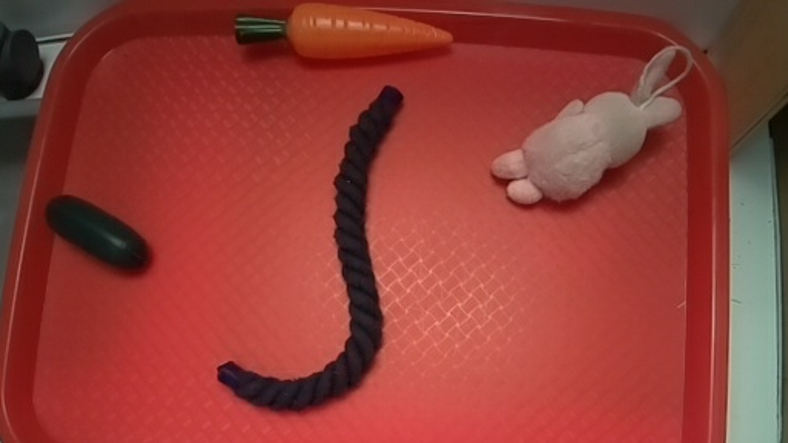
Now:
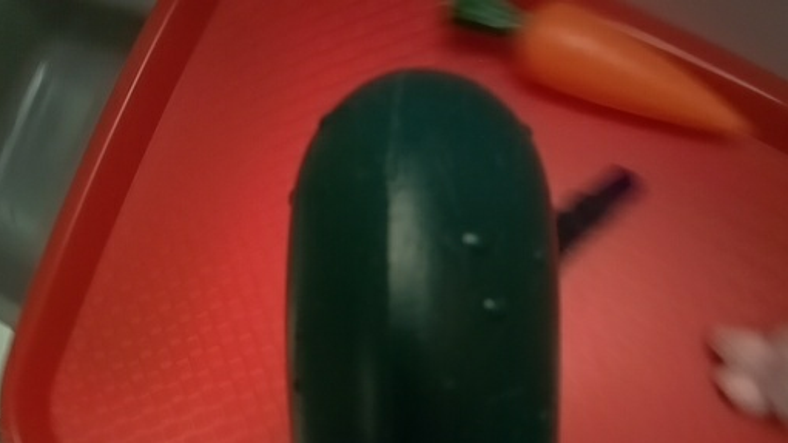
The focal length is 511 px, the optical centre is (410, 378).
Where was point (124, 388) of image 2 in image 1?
[91, 378]
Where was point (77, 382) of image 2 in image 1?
[54, 389]
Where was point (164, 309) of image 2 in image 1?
[103, 308]
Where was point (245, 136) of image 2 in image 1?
[125, 171]
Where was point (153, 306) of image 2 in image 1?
[95, 310]
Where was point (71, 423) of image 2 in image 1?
[58, 423]
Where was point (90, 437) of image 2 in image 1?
[75, 427]
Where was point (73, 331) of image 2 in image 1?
[40, 353]
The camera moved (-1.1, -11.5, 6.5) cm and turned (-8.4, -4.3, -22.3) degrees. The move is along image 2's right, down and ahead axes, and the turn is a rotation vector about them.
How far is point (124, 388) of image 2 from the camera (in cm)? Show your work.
In image 1: (91, 378)
Lens distortion: too large to triangulate
Depth ≈ 23.5 cm
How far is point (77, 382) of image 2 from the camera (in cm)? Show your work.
In image 1: (54, 389)
Lens distortion: too large to triangulate
Depth ≈ 23.7 cm
